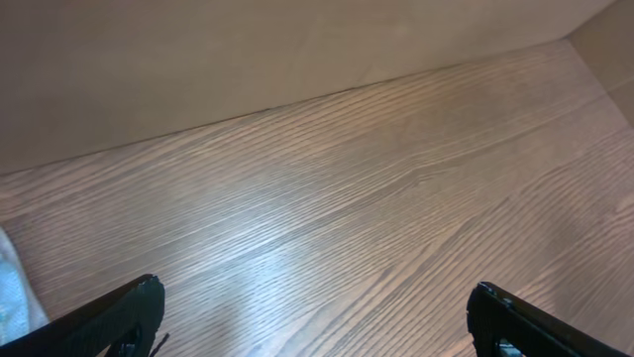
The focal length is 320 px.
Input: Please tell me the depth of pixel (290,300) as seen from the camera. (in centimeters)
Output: 35.9 cm
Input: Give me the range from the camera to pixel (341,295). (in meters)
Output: 0.380 m
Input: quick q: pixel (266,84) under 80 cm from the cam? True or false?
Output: true
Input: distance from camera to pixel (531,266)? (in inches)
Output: 19.5 in
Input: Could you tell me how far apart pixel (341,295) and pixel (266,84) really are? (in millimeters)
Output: 259 mm
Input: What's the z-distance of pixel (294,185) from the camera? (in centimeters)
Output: 40.9 cm
